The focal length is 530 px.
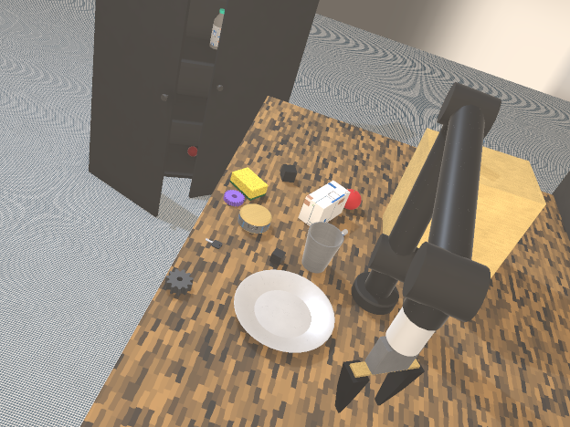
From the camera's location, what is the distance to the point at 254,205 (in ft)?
4.53

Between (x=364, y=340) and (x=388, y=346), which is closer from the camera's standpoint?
(x=388, y=346)

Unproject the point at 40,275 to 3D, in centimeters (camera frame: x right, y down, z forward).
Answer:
(-96.1, 24.6, 208.5)

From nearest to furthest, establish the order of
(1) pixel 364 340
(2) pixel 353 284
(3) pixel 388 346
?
(3) pixel 388 346 < (1) pixel 364 340 < (2) pixel 353 284

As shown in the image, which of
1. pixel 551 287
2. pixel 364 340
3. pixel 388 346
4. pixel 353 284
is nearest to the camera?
pixel 388 346

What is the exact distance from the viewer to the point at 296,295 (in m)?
1.22

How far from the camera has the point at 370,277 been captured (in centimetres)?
123.9

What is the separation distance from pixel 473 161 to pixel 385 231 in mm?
597

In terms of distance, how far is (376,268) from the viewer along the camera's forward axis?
1.19 meters

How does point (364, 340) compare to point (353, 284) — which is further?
point (353, 284)

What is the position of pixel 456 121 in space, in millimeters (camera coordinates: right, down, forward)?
(318, -170, 982)

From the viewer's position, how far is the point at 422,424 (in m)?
1.05

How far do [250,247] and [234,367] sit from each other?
1.137 feet

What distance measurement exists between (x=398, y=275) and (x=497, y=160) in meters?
0.43

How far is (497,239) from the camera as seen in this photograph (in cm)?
131.0

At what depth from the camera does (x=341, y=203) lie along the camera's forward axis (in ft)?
4.79

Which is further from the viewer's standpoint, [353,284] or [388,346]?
[353,284]

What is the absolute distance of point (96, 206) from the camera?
2.46 meters

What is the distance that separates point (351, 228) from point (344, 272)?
0.18m

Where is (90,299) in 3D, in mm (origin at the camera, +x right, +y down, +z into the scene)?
(-756, 336, 2063)

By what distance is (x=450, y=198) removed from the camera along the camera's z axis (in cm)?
83.1

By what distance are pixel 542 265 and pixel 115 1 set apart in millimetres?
1789

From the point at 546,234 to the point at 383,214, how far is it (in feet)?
1.93
